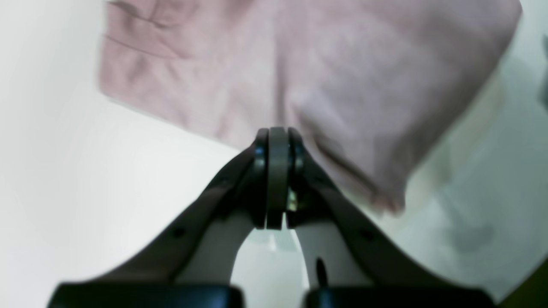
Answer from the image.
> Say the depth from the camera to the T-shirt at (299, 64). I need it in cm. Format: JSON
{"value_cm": 17.4}
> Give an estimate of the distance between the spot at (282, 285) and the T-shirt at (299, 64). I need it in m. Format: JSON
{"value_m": 0.166}
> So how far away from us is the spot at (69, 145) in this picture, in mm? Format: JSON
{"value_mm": 170}
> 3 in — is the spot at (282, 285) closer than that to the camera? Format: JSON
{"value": false}
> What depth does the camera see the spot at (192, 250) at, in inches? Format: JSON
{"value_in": 2.3}
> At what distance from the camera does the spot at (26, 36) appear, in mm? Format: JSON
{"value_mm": 169}
